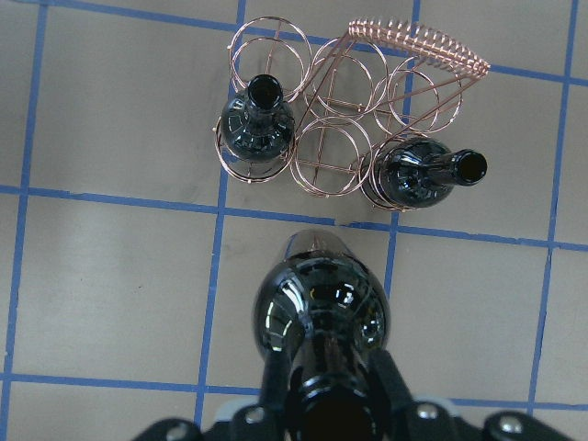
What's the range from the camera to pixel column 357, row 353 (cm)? 15.6
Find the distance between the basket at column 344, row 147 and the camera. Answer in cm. 57.8
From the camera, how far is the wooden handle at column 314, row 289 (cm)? Not in the image.
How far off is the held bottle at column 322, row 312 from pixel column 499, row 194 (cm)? 50.4
